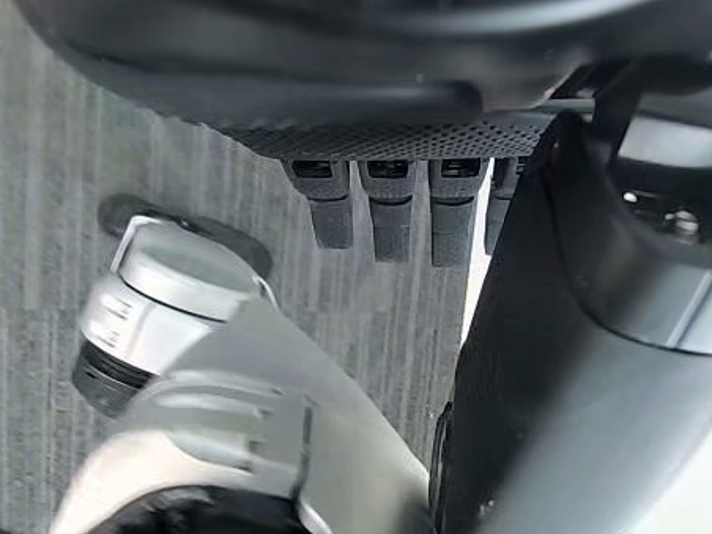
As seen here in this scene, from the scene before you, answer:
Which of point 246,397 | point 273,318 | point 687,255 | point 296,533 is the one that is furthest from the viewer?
point 273,318

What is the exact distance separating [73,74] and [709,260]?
1.968ft

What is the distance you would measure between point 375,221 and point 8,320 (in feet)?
1.68

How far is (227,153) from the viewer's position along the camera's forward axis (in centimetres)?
57.5

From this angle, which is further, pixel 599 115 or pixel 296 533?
pixel 296 533

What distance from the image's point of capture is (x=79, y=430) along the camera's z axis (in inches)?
23.16

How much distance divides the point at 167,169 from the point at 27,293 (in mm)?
187

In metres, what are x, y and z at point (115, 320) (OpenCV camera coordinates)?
(-0.135, 0.030, 0.297)

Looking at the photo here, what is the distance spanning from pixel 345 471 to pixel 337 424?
0.046 feet

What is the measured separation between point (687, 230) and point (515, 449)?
0.04 meters

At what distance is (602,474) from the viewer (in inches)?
2.33

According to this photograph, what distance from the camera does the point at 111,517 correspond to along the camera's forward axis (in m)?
0.10

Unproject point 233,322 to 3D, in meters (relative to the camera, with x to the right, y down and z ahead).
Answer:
(-0.044, 0.020, 0.184)

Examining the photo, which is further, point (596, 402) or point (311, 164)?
point (311, 164)

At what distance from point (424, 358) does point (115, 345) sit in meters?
0.51

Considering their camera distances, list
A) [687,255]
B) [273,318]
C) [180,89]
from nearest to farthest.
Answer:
[687,255]
[180,89]
[273,318]

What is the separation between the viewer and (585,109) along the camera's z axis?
0.06 meters

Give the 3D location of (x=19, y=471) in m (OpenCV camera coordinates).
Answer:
(-0.354, 0.217, 0.574)

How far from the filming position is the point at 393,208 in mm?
177

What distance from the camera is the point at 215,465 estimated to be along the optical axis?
0.335ft

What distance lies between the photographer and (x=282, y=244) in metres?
0.62

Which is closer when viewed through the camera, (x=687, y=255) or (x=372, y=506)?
(x=687, y=255)

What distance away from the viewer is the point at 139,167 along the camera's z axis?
55.1 centimetres
